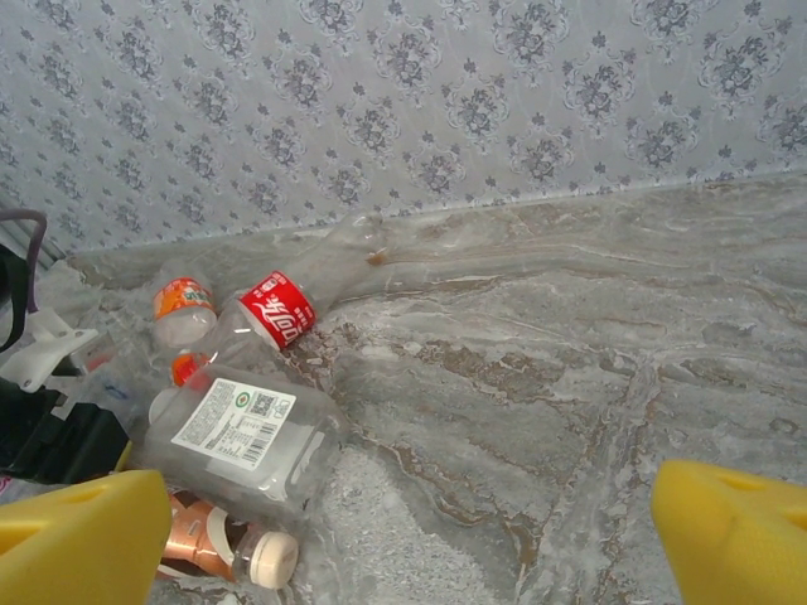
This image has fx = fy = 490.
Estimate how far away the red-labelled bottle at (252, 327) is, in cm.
47.5
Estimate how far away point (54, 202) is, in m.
0.71
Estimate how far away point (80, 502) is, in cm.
7.7
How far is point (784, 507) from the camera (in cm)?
7.0
